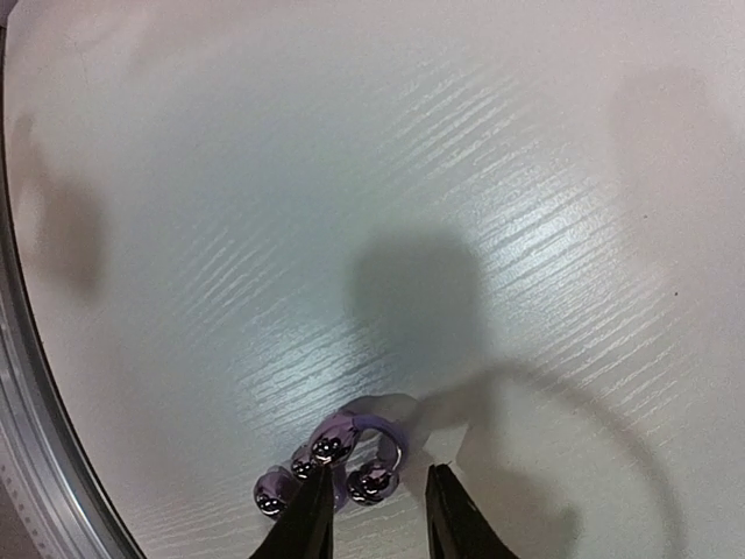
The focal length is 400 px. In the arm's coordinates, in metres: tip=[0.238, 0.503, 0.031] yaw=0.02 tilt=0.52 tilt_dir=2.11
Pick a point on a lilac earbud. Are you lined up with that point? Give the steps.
Lilac earbud: pixel (333, 432)
Going straight down, the gripper lands at: (385, 473)
Gap right in the image ~ -0.015 m
Gap up in the image ~ 0.011 m
Image right, in the arm's axes = (cos(yaw), sin(yaw)) = (cos(0.02), sin(0.02)) = (1.000, 0.020)
Image up, in the arm's axes = (-sin(yaw), cos(yaw)) = (-0.020, 1.000)
Move = gap right * image right + gap up * image up = -0.015 * (1.000, 0.020) + 0.011 * (-0.020, 1.000) = (-0.015, 0.011) m
Goal = tip + move = (0.238, 0.503) + (-0.015, 0.011) = (0.223, 0.514) m
Distance to move = sqrt((-0.015)**2 + 0.011**2) = 0.019 m
Lined up (within 0.02 m)? 0.019 < 0.02, so yes
